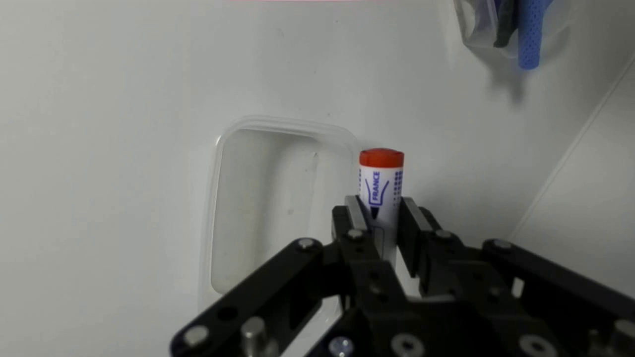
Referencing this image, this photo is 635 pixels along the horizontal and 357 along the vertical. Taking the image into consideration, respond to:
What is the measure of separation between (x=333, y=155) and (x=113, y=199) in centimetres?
17.1

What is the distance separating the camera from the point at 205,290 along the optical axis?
0.973 feet

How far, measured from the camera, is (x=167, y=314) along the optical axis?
0.947ft

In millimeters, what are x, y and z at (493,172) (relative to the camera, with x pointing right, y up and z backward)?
(188, 8, -391)

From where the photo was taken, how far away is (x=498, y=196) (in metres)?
0.403

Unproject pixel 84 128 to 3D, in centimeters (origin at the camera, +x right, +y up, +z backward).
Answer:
(-15.1, 3.3, -23.5)

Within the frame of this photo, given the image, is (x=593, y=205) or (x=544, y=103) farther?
(x=593, y=205)

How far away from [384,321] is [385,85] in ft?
0.876

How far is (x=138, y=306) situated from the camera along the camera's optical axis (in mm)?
278

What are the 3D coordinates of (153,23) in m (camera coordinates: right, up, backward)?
(-0.107, 0.102, -0.236)

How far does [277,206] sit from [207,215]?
0.057 meters

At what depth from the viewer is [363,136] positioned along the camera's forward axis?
0.323 meters

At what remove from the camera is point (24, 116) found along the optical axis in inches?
8.66

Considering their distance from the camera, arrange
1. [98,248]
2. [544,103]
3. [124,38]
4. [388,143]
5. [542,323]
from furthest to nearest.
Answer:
[544,103]
[388,143]
[98,248]
[124,38]
[542,323]

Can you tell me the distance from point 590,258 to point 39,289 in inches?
24.43

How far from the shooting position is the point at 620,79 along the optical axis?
0.430m

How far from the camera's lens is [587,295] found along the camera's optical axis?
103 millimetres

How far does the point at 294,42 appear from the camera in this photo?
0.279 meters

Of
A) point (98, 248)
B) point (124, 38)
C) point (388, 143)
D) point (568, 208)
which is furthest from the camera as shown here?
point (568, 208)

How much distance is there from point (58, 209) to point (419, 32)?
0.311 metres

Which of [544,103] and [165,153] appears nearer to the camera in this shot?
[165,153]

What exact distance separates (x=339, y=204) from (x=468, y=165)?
0.150 metres
